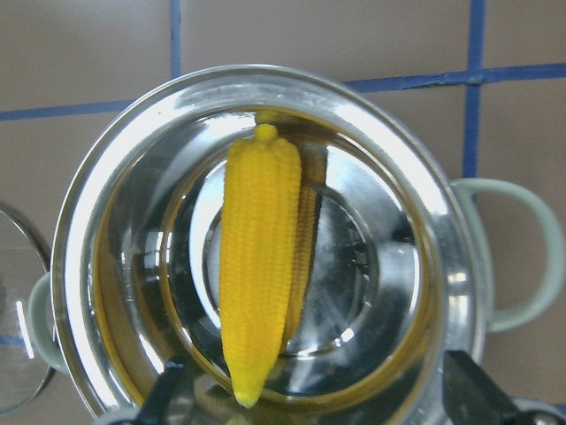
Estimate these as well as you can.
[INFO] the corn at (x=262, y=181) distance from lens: 25.0cm
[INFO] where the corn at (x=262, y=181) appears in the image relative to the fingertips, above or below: above
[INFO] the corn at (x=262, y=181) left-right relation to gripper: left
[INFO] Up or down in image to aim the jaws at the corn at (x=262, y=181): up
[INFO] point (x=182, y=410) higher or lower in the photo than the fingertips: lower
